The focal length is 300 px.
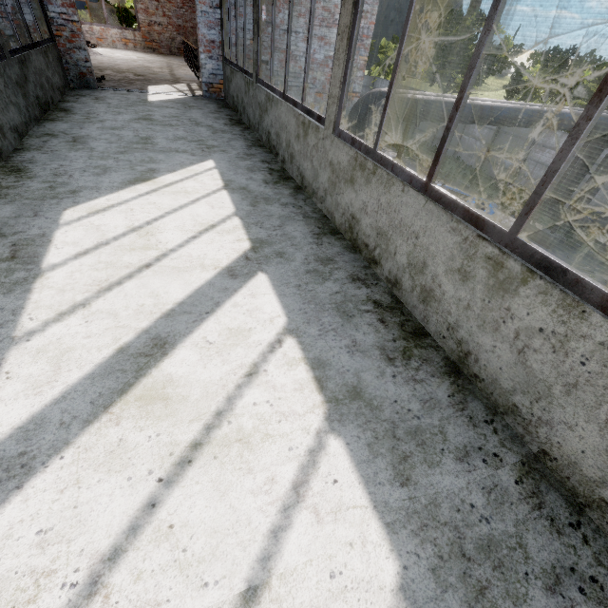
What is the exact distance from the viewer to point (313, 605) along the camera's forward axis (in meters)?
1.10

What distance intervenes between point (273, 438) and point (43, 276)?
206cm

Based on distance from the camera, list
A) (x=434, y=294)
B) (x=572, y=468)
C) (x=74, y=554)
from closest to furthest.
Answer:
1. (x=74, y=554)
2. (x=572, y=468)
3. (x=434, y=294)

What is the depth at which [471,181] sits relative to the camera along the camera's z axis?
803 inches

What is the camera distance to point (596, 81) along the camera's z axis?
18922 mm

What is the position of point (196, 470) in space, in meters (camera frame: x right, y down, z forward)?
(-0.49, 0.76, 1.39)

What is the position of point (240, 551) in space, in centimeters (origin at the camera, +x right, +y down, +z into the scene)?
(-25, 97, 119)

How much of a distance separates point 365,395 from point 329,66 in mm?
9786

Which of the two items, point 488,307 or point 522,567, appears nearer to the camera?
point 522,567

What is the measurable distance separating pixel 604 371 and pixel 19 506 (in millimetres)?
2479

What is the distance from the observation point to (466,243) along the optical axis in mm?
1836

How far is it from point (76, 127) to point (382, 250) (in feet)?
17.6

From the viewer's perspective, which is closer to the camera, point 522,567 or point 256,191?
point 522,567

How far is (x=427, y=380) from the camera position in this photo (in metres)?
1.92

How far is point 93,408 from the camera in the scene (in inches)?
60.8

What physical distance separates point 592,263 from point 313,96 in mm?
14410

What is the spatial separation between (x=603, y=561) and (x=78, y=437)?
2405mm

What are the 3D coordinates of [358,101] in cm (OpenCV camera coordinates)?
(150, -555, 832)

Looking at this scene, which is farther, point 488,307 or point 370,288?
point 370,288

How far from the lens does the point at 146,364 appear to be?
5.81ft

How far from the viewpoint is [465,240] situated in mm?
1839

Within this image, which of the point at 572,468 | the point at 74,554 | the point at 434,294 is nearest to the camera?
the point at 74,554

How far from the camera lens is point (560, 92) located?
21.5m
